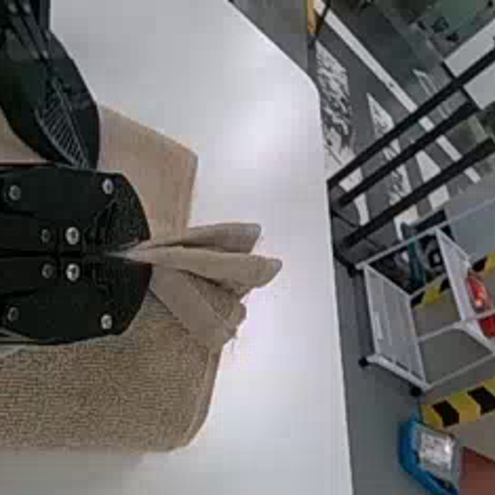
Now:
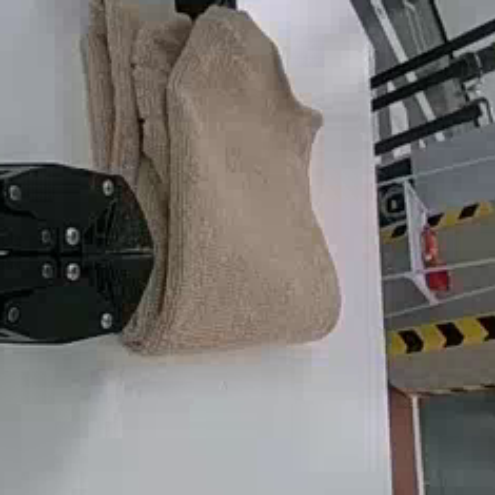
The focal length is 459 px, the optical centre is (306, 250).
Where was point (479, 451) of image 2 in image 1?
out of view
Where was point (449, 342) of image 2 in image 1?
out of view
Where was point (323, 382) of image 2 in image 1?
[224, 425]
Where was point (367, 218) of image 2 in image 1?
[313, 248]
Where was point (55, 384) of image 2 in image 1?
out of view
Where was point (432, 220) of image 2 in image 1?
[478, 265]
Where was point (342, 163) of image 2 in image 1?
[272, 197]
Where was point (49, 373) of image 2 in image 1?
out of view
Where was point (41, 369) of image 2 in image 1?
out of view
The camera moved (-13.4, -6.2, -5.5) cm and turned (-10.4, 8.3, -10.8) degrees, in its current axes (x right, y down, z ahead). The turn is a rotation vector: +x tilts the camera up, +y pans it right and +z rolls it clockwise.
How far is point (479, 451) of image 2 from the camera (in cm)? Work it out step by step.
In image 1: out of view, so can't triangulate
Depth by eye ≈ 409.4 cm
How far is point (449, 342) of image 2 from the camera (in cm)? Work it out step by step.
In image 1: out of view, so can't triangulate
Depth by eye ≈ 211.6 cm
